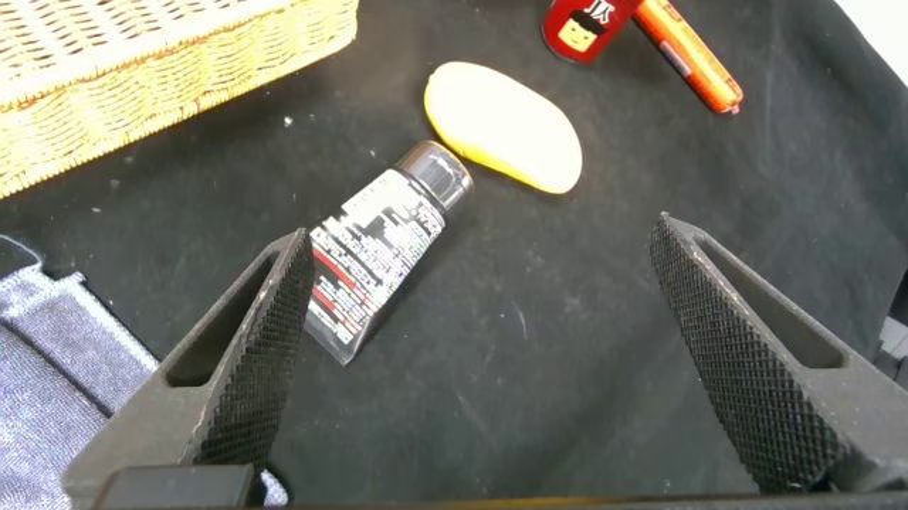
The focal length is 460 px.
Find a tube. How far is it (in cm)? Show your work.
Location: (373, 240)
Edge pixels: (306, 331), (440, 146)
Span in the image = sqrt((440 - 306)**2 + (331 - 146)**2) = 228 px
True span ~ 13.1 cm
Depth = focal length * true span / span in the image = 460 * 13.1 / 228 = 26.4 cm
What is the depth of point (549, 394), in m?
0.291
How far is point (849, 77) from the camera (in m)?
0.542
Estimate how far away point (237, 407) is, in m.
0.077
